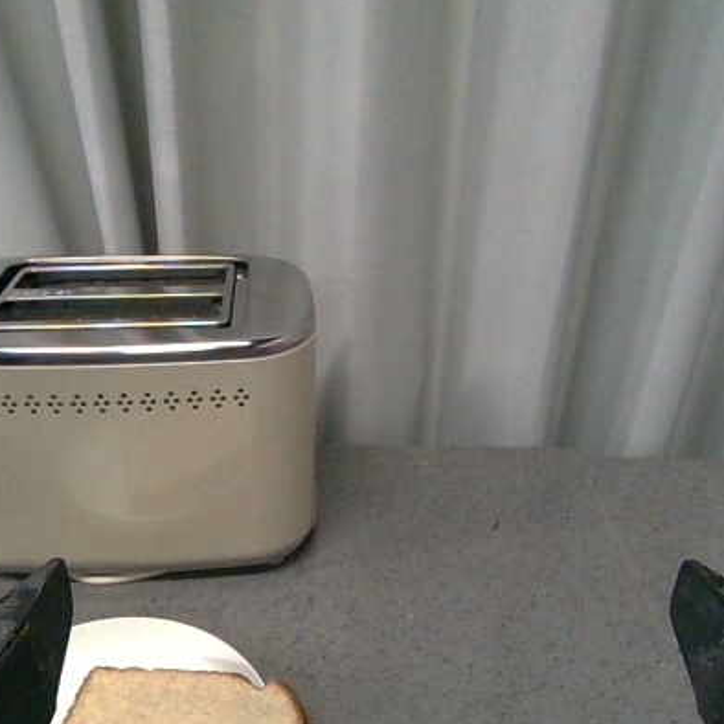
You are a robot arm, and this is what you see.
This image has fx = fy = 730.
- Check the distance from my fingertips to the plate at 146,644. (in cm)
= 37.2
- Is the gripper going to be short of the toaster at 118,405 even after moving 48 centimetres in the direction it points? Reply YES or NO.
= NO
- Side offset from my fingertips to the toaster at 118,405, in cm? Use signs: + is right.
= -11.1
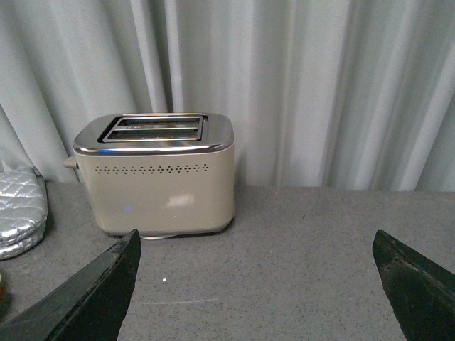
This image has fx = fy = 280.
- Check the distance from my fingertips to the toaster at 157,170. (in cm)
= 34.0
